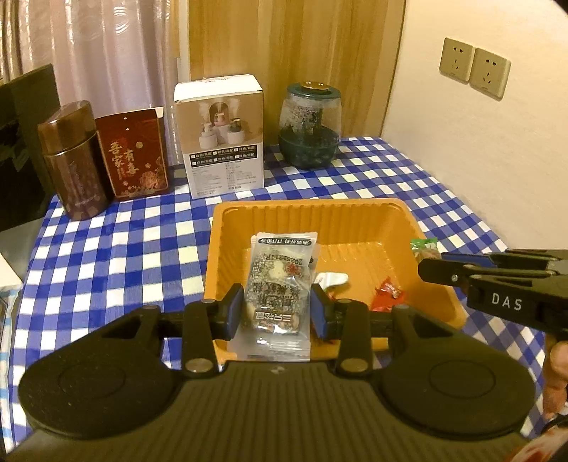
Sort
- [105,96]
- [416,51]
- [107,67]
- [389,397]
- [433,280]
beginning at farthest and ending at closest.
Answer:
[105,96], [107,67], [416,51], [433,280], [389,397]

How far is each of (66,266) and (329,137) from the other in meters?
0.52

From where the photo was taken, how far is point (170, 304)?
302 mm

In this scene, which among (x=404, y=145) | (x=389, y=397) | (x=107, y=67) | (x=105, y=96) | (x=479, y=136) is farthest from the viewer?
(x=105, y=96)

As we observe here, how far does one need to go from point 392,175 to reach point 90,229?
62.1 cm

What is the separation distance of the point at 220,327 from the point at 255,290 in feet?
0.18

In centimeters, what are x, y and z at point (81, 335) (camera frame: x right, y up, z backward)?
(-24.7, -14.0, -24.6)

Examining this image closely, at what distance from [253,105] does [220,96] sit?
0.177ft

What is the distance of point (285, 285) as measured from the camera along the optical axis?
14.7 centimetres

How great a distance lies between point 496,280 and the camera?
0.11 m

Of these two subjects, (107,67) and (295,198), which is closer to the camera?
(295,198)

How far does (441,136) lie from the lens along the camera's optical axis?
1.676 ft

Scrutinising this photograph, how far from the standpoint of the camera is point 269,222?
1.188ft

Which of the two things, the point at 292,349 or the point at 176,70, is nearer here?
the point at 292,349

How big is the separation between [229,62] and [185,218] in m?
0.31

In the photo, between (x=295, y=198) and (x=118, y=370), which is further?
(x=295, y=198)

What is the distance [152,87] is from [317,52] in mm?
975

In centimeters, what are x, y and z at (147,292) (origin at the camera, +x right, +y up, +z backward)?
(-16.9, -8.8, -31.0)

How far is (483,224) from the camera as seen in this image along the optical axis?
434 mm

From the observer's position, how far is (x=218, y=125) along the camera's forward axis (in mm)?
380

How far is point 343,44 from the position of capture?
0.48 m

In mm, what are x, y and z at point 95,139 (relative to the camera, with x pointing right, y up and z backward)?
(-308, 145, -356)

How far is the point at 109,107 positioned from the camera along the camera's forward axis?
1.07 m
